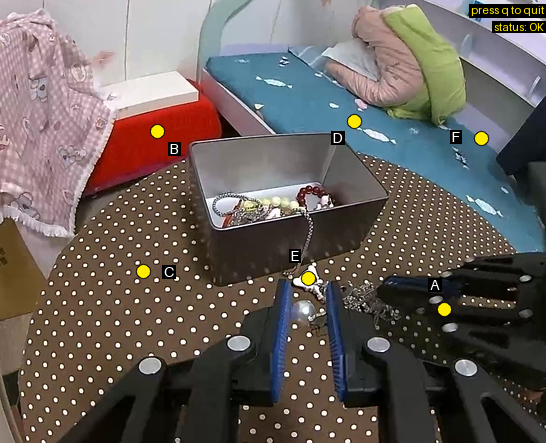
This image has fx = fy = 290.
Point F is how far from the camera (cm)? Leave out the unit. 129.2
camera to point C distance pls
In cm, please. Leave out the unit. 21.3
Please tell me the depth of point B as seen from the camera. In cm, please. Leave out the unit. 107.3
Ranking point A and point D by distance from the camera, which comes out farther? point D
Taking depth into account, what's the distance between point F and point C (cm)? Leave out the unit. 176.7
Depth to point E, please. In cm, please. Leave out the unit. 23.1
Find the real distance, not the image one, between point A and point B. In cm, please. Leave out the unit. 117.3
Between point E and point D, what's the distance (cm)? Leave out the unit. 99.8
